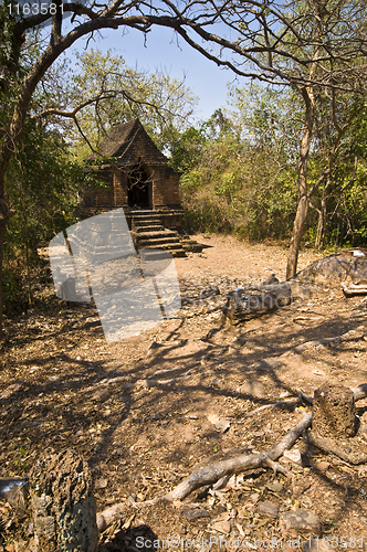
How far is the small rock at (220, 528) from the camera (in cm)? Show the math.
Edge pixels: (211, 527), (230, 527)
True span ≈ 13.7 cm
Span in the image = 230 - 211 = 19 px
Focal length ≈ 360 px
Depth = focal length × true span / span in the image = 360 × 13.7 / 19 = 259.6 cm
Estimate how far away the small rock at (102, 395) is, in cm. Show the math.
Edge pixels: (91, 399), (109, 391)
True span ≈ 26.6 cm
Span in the image = √((109 - 91)² + (399 - 391)²) = 20 px
Depth = focal length × true span / span in the image = 360 × 26.6 / 20 = 478.8 cm
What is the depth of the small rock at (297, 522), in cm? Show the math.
Edge pixels: (279, 520), (320, 522)
True span ≈ 27.3 cm
Span in the image = √((320 - 279)² + (522 - 520)²) = 41 px
Depth = focal length × true span / span in the image = 360 × 27.3 / 41 = 239.7 cm
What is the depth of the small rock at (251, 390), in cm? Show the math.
Edge pixels: (240, 386), (264, 394)
True span ≈ 29.4 cm
Span in the image = √((264 - 240)² + (394 - 386)²) = 25 px
Depth = focal length × true span / span in the image = 360 × 29.4 / 25 = 423.4 cm
